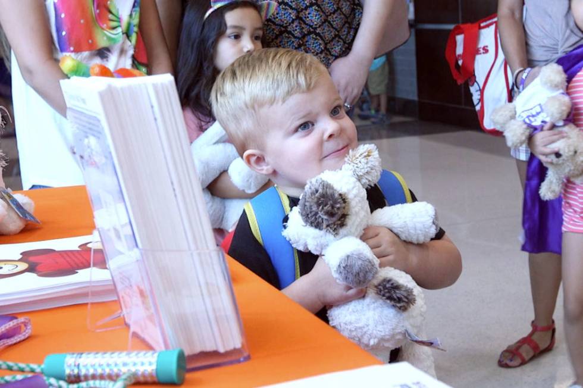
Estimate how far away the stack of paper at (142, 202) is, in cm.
192.5
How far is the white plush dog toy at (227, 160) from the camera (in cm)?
324.9
